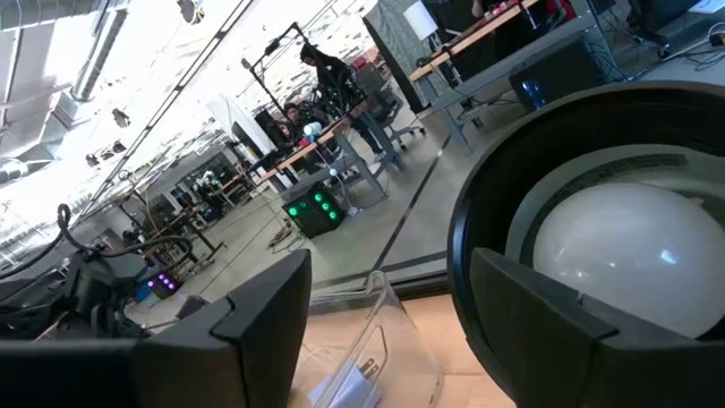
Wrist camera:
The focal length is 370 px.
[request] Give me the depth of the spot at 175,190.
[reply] Approx. 5.08 m
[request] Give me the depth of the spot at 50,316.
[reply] Approx. 0.42 m
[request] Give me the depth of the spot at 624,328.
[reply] Approx. 0.06 m
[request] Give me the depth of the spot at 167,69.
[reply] Approx. 4.59 m
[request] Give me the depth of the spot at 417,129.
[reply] Approx. 4.63 m
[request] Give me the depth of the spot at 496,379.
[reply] Approx. 0.12 m
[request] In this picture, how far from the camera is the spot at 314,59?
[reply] Approx. 3.39 m
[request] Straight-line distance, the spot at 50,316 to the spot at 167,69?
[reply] Approx. 4.99 m
